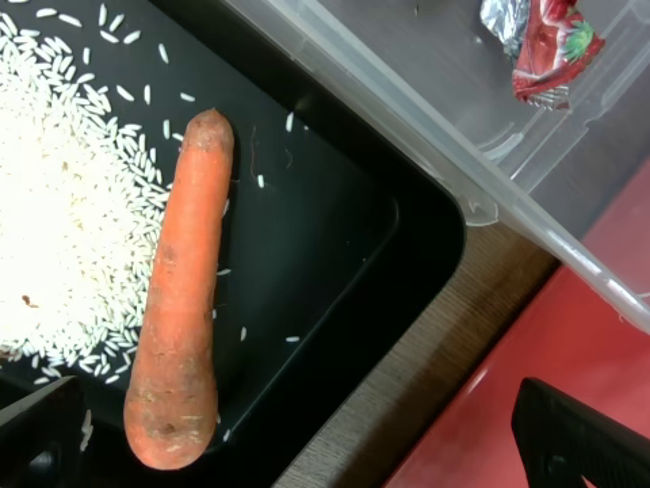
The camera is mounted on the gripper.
Q: how far is the red wrapper at (564, 42) off the gripper centerline, left or right, in centimetres? Answer in a sentence.
A: The left/right gap between the gripper fingers and the red wrapper at (564, 42) measures 9.4 cm right.
Q: wrist camera vertical offset from the tool axis to the carrot at (169, 415)
Report lengths in centimetres. Answer in a sentence.
A: In the gripper frame, the vertical correction needed to align with the carrot at (169, 415) is 6.2 cm down.
Q: Give the horizontal offset in the image from the fingertips to the carrot at (169, 415). Report lengths in centimetres. Answer in a sentence.
A: To line the gripper up with the carrot at (169, 415), it needs to move 5.2 cm left.
